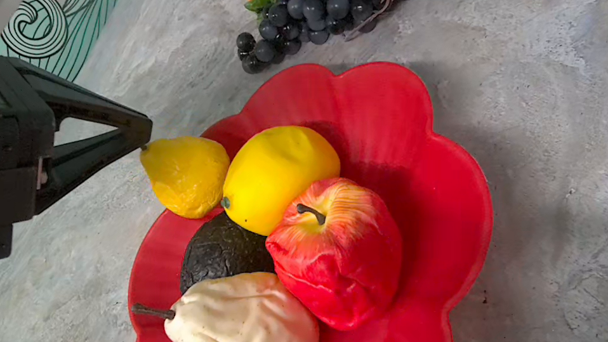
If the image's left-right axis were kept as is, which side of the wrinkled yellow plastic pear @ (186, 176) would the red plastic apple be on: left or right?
Right

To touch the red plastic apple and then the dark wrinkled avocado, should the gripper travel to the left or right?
Left

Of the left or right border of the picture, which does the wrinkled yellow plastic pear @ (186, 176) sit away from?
Right

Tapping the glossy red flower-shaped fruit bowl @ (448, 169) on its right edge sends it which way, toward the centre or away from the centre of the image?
Toward the centre

